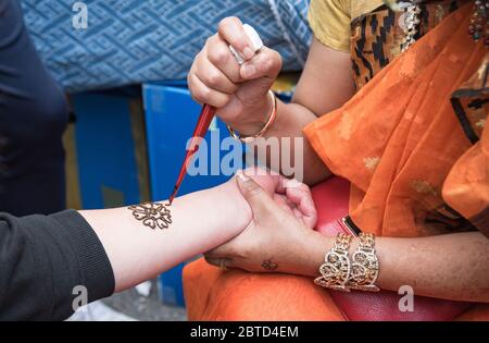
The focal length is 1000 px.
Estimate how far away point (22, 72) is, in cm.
110.7
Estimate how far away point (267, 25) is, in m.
1.12
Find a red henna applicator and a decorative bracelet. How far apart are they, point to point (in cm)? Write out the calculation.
Red henna applicator: at (210, 113), depth ≈ 81.2 cm
Decorative bracelet: at (349, 268), depth ≈ 79.0 cm
Offset across the image ≈ 16.6 cm
Depth offset = 81.2 − 79.0 = 2.2 cm
Distance = √(offset across the image² + depth offset²) = √(16.6² + 2.2²) = 16.7 cm
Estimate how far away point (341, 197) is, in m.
0.86
